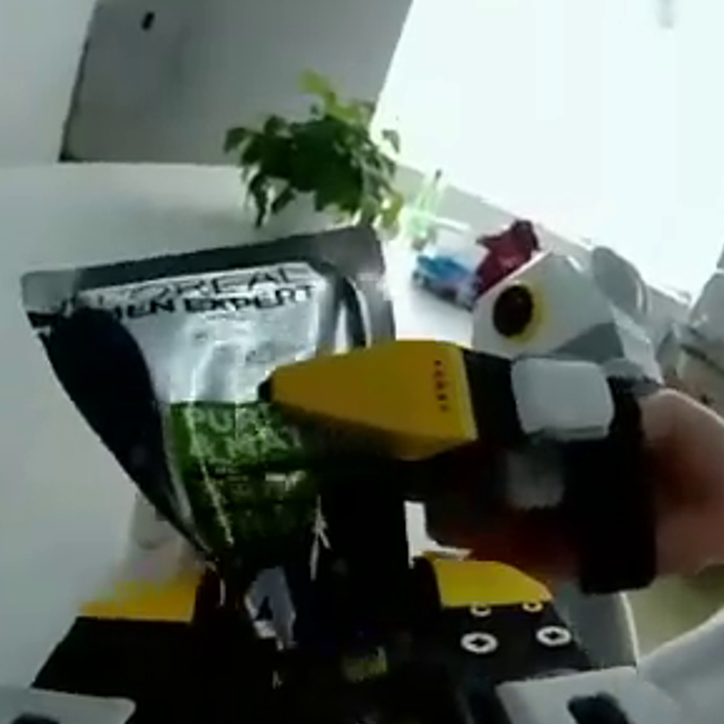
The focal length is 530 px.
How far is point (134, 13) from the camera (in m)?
3.08
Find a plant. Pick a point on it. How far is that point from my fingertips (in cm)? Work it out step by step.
Where the fingertips would meet: pixel (276, 526), depth ≈ 12.4 cm
Plant: pixel (314, 159), depth ≈ 103.0 cm
Forward = object depth - fingertip depth = 103.0 - 12.4 = 90.6 cm
Right of the fingertips ≈ 5.7 cm
Down from the fingertips ≈ -37.4 cm
Total distance = √(forward² + right² + down²) = √(90.6² + 5.7² + (-37.4)²) = 98.2 cm
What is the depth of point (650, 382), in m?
0.17
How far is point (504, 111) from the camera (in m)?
2.20
